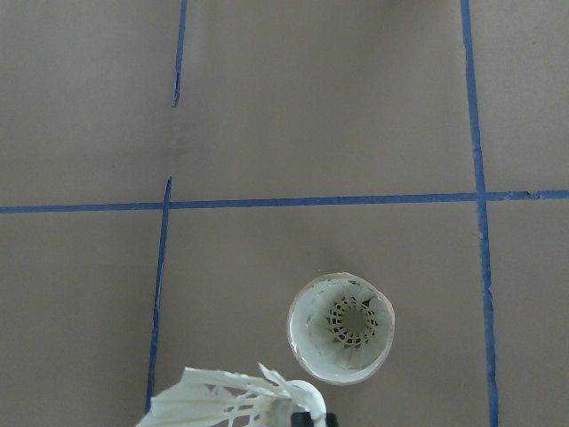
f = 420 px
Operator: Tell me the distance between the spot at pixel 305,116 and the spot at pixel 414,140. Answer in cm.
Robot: 14.1
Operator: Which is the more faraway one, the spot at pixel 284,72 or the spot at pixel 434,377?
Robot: spot at pixel 284,72
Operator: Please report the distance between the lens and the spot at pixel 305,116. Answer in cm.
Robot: 54.2
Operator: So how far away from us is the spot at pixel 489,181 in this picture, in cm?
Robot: 46.9
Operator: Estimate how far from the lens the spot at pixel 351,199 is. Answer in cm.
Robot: 50.7
